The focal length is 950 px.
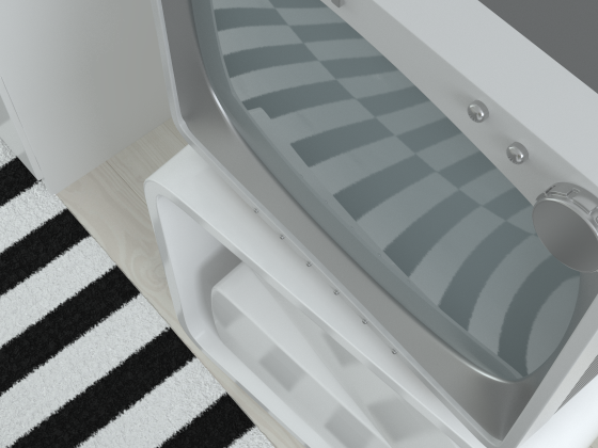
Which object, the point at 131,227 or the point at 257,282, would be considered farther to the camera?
the point at 131,227

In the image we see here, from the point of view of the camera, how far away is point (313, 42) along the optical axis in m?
0.60

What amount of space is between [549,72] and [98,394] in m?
0.94

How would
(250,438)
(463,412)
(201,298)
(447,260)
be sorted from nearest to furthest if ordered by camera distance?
(447,260) < (463,412) < (201,298) < (250,438)

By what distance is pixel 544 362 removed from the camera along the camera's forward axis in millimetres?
622

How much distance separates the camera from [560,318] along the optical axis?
0.57m

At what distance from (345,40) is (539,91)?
0.49 feet

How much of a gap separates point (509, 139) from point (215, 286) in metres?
0.64

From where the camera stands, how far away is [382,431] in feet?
3.11

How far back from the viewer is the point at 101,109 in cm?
137

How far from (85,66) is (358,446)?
63 cm

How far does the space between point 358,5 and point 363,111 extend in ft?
0.34

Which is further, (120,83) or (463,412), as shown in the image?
(120,83)

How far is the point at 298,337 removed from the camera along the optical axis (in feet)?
3.35

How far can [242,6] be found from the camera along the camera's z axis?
25.5 inches

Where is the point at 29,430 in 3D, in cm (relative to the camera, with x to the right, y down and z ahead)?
(-36, 27, 124)

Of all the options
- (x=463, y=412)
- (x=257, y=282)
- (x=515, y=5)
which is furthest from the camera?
(x=257, y=282)

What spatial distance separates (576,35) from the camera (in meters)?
0.47

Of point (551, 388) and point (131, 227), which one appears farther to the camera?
point (131, 227)

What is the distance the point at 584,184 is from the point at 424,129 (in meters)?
0.14

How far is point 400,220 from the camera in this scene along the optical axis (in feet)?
2.08

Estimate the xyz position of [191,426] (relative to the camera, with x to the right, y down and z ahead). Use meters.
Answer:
(-0.14, 0.27, 1.24)

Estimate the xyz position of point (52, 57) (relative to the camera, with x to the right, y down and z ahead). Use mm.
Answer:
(-318, -215, 1223)
